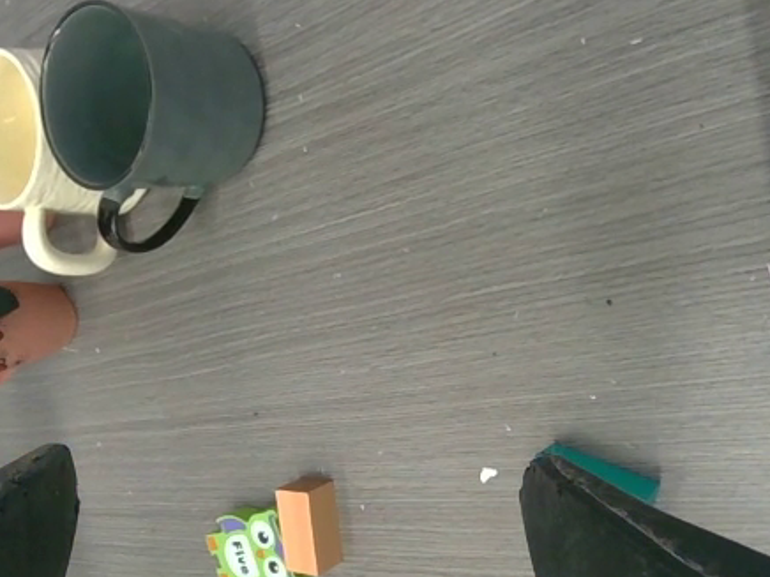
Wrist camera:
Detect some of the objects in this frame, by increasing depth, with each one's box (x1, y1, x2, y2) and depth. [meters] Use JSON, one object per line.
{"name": "tan wooden block", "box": [276, 476, 343, 577], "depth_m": 0.430}
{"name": "dark green mug", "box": [41, 0, 265, 252], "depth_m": 0.435}

